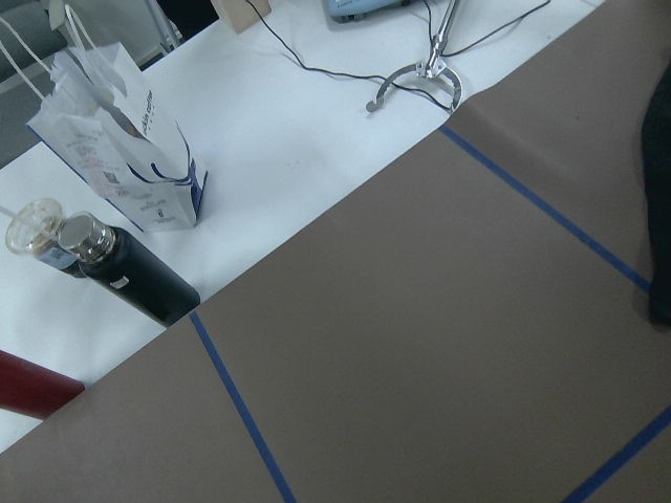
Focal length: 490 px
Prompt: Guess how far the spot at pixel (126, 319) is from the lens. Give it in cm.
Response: 75.3

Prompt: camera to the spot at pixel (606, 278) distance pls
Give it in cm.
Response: 49.6

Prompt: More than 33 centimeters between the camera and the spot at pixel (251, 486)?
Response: yes

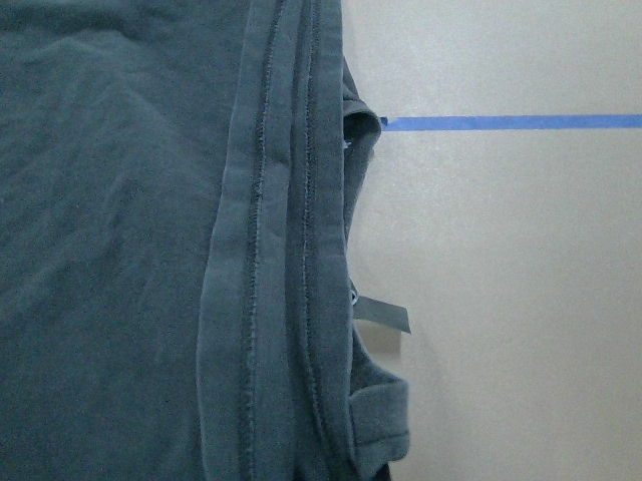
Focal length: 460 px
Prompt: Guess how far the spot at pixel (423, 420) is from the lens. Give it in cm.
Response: 21.5

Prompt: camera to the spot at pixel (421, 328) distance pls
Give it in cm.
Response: 23.2

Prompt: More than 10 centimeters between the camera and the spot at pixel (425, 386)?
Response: yes

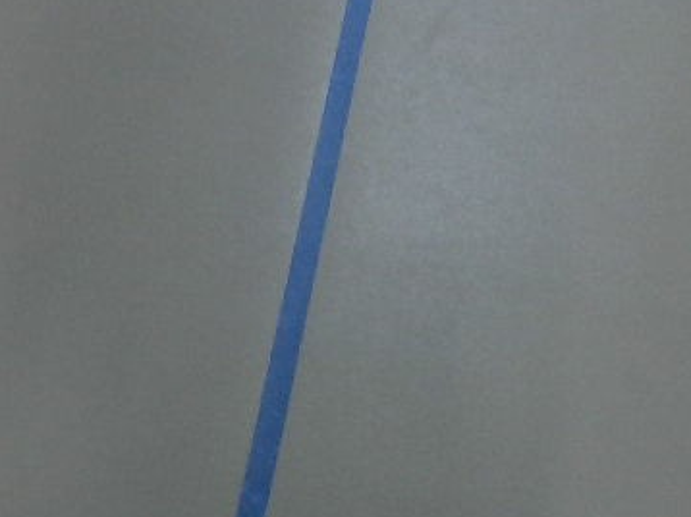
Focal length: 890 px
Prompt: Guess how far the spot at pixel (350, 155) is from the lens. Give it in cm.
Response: 35.5

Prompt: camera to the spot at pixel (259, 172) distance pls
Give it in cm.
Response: 34.8

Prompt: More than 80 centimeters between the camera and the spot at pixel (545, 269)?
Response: no

